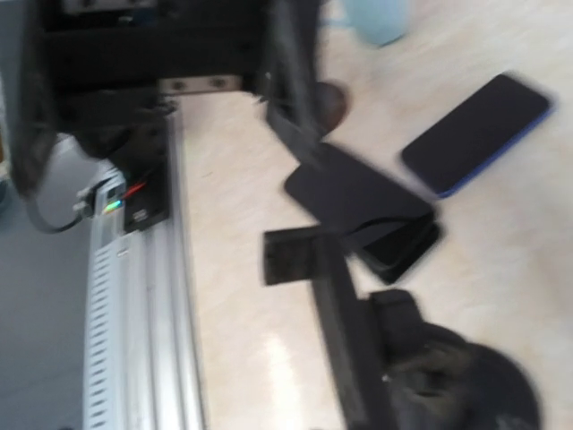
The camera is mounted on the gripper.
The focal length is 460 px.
Compare the spot at (99, 409) with the spot at (476, 263): which one is closer to the camera? Return JSON.
Answer: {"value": "spot at (476, 263)"}
Is the spot at (36, 250) or is the spot at (473, 265) the farther one from the camera? Return JSON.
Answer: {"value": "spot at (36, 250)"}
Estimate the distance between the camera and the spot at (85, 326). I need it in cm. Return JSON.
Answer: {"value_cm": 47.2}
Give the depth of the spot at (303, 374) relative to the camera. I need it in cm. Return JSON.
Answer: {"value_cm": 34.7}
In the actual world, the spot at (171, 28) is how far from the spot at (36, 250)? I need it in cm. Return JSON.
Answer: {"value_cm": 52.4}
Let me know the depth of the spot at (171, 28). I need it in cm. Return JSON.
Answer: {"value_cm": 18.4}
Tell me how far it is between the spot at (476, 263) and the spot at (85, 326). I need it in cm. Return JSON.
Answer: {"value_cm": 40.0}
